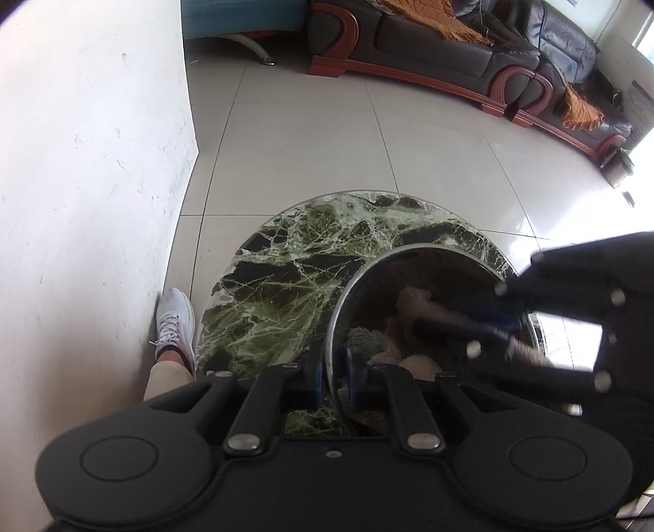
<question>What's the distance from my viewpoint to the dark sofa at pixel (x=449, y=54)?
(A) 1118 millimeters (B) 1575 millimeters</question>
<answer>A</answer>
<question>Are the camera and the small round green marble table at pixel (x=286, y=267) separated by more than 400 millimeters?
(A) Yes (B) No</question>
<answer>B</answer>
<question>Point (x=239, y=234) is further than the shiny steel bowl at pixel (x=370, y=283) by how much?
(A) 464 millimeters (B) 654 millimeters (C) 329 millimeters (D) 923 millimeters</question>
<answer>B</answer>
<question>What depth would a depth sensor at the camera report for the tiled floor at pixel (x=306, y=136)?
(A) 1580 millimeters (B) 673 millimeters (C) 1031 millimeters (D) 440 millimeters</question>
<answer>C</answer>
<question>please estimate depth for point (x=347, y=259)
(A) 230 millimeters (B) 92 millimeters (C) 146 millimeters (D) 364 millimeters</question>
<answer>A</answer>
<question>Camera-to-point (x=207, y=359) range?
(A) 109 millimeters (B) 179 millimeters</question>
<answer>B</answer>
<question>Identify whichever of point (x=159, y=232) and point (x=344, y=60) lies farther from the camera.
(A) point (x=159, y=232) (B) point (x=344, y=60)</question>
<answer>B</answer>
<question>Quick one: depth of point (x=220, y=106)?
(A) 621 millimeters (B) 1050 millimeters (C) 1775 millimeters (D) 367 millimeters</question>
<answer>B</answer>
